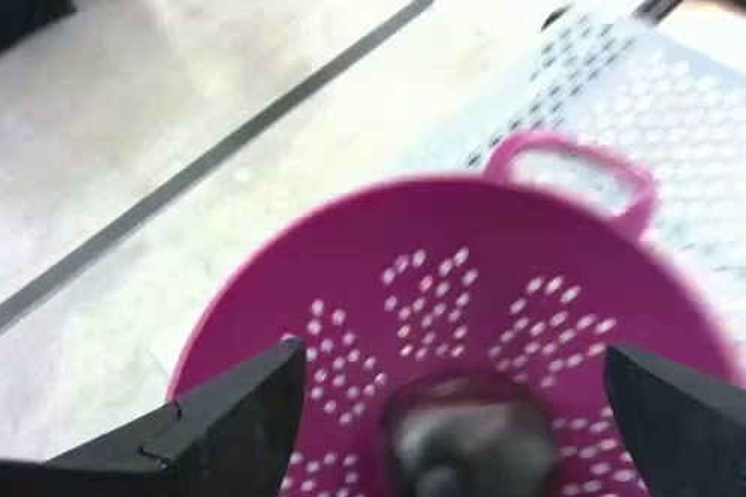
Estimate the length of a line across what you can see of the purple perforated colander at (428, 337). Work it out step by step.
Real span ~ 14.9 cm
Edges: (190, 337), (722, 337)
Span in pixels = 722 - 190 = 532 px
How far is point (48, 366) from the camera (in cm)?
135.0
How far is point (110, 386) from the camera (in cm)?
129.8
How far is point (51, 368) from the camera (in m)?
1.345
